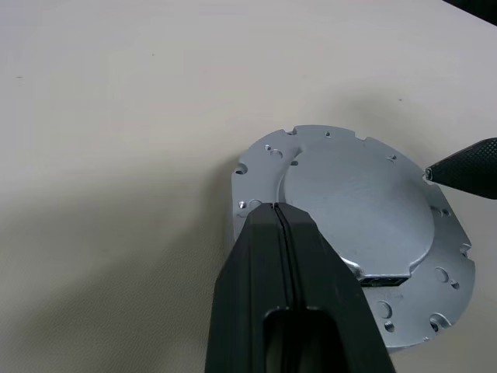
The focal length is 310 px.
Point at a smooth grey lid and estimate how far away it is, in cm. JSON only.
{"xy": [352, 210], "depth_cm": 10.7}
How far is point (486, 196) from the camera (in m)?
0.132
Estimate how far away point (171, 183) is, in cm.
14.7
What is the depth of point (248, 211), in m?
0.105
